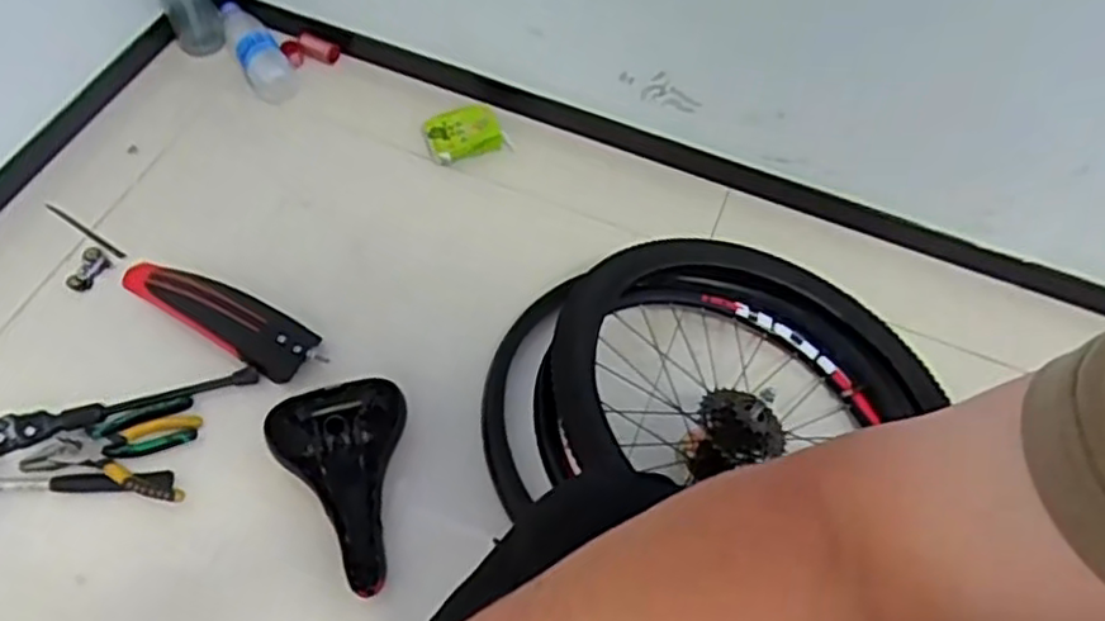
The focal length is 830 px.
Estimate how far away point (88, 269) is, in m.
1.06
